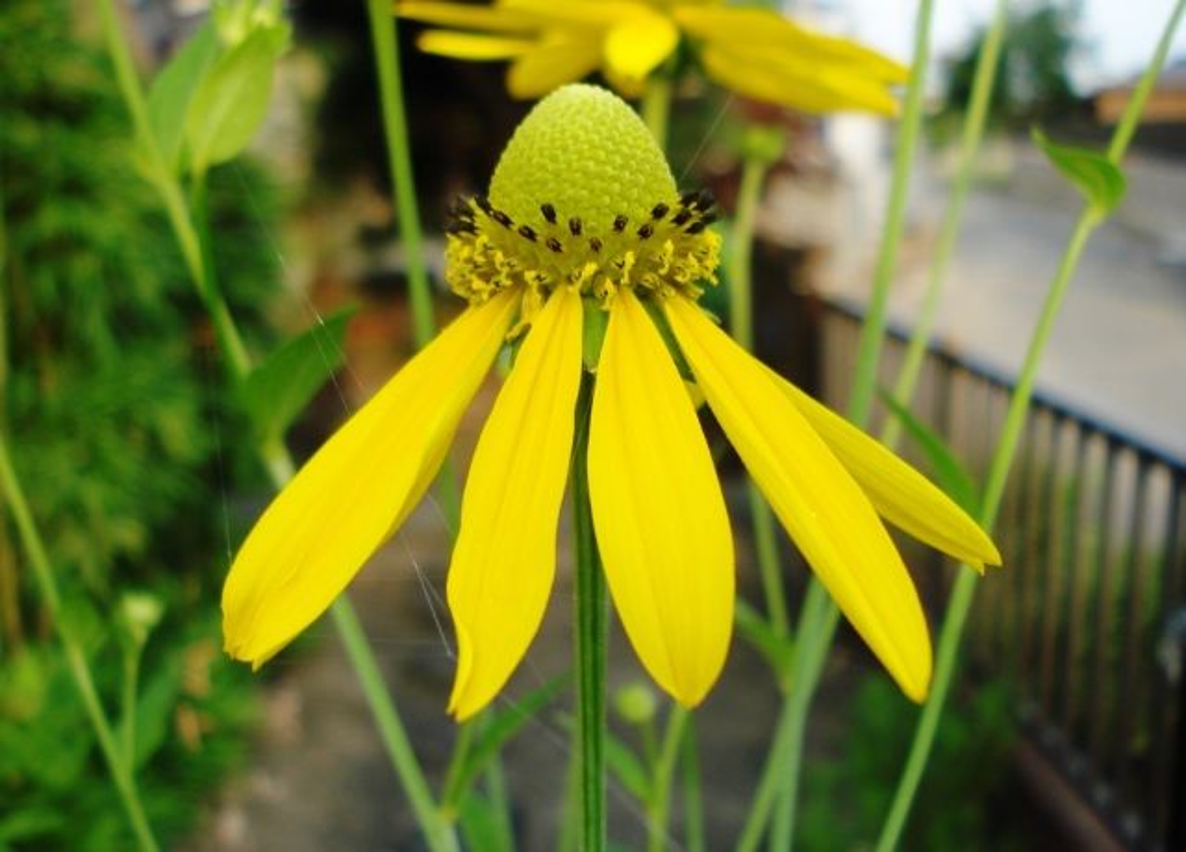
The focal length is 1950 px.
deeper object, the green cone-shaped flower center near (582, 210) vs pixel (610, 486):
green cone-shaped flower center near (582, 210)
depth reading for the yellow flower near (640, 452) (inches):
5.4
the drooping yellow petal near (516, 508) distance from viewpoint (inches):
5.4
camera-to-ring of disc florets distance (inches):
6.1
estimated depth of pixel (462, 269) (inches):
6.3
depth reading for pixel (601, 223) (inches):
6.1
